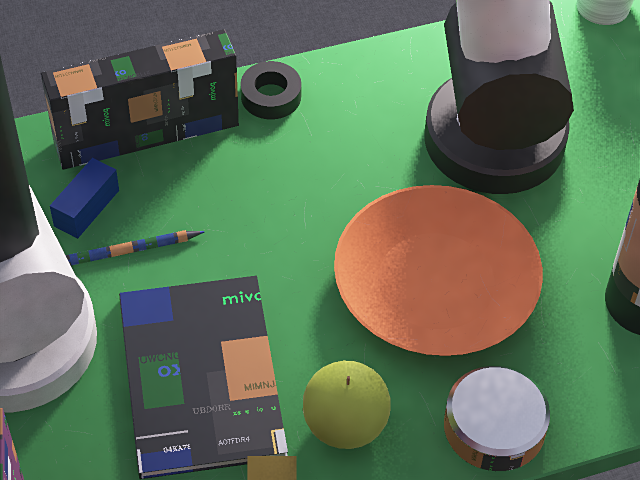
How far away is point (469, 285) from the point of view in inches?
52.76

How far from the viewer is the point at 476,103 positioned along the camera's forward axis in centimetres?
131.4

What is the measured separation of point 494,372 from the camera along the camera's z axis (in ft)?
4.104

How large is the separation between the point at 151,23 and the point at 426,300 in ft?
5.229

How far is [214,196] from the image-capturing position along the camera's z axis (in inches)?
55.08

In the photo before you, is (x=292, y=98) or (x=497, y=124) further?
(x=292, y=98)

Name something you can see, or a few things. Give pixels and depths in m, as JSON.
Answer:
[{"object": "book", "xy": [200, 377], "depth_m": 1.270}, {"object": "can", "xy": [496, 418], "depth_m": 1.225}]

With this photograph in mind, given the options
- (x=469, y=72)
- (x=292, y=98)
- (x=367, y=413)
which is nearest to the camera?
(x=367, y=413)

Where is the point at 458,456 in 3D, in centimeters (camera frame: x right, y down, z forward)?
(11.4, 17.9, 124.3)

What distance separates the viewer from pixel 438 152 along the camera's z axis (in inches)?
55.25

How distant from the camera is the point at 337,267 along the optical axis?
52.12 inches

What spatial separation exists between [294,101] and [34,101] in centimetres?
132.6

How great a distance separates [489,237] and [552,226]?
65mm

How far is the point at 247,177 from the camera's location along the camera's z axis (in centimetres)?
141.3

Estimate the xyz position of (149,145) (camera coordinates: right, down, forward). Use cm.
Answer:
(-16.2, -9.0, 142.8)

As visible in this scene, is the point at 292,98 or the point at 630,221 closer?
the point at 630,221

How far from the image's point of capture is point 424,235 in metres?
1.372

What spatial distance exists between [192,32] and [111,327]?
5.083 feet
